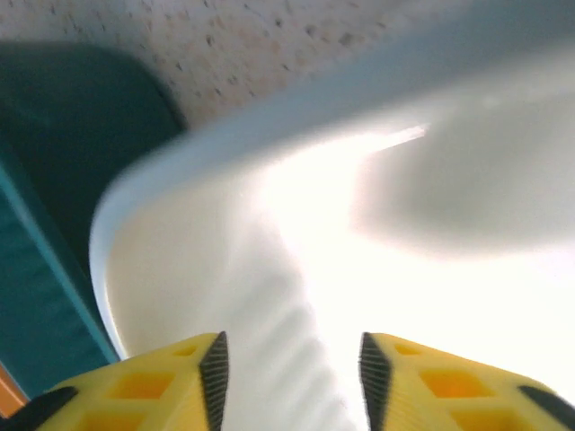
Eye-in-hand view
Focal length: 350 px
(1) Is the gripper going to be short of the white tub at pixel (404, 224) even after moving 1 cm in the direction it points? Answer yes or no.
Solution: Yes.
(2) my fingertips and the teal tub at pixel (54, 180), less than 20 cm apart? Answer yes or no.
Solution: Yes.
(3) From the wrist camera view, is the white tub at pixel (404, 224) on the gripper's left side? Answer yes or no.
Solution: No.
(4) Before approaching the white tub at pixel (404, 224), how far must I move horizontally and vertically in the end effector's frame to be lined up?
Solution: 3.2 cm to the right / 2.5 cm up.
